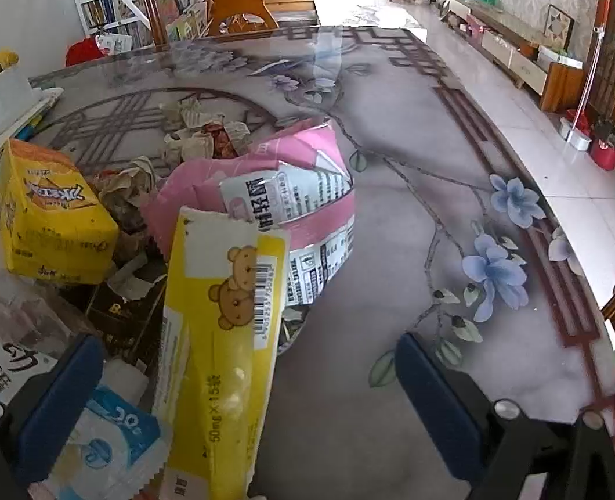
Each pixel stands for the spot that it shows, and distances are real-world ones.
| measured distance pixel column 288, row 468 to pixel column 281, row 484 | 0.4 inches |
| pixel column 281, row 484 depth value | 5.9 inches |
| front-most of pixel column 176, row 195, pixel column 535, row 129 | pixel column 176, row 195 |
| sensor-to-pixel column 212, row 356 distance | 4.2 inches |
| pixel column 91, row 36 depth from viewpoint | 32.5 inches |
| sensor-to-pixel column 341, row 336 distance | 8.1 inches |
